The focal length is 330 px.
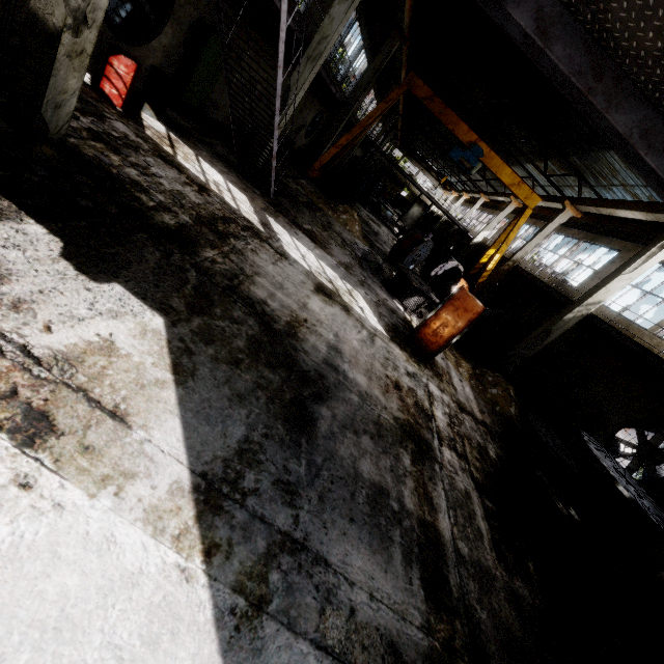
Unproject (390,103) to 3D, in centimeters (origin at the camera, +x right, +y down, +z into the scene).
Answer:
(295, -1153, 1673)

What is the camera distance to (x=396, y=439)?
17.6 ft

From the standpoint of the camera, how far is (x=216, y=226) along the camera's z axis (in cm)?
654

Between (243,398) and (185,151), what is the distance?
7.51 m

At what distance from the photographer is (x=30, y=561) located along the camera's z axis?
1.89 metres

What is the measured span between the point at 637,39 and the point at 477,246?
36.5 meters

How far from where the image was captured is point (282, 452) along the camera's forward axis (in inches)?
143

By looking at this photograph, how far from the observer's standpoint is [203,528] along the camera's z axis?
8.53 feet

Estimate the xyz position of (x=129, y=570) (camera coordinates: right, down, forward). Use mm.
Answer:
(-1309, 1537, 2143)

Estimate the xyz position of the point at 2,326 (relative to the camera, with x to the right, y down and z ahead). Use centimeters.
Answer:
(-266, -5, 268)

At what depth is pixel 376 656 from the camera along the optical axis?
277 centimetres

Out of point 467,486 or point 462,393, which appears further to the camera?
point 462,393

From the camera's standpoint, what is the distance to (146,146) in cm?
706

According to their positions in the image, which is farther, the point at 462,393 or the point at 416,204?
the point at 416,204

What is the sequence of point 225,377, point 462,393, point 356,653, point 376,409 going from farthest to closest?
point 462,393 > point 376,409 > point 225,377 > point 356,653

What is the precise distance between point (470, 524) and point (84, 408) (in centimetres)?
526

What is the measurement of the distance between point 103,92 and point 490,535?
37.7ft

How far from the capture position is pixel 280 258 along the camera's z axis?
7539 millimetres

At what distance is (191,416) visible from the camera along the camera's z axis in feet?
10.6

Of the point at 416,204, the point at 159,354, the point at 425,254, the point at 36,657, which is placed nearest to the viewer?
the point at 36,657

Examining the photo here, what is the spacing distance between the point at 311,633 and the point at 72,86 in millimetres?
6939

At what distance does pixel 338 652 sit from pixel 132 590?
1.66 meters

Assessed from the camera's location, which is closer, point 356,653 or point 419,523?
point 356,653
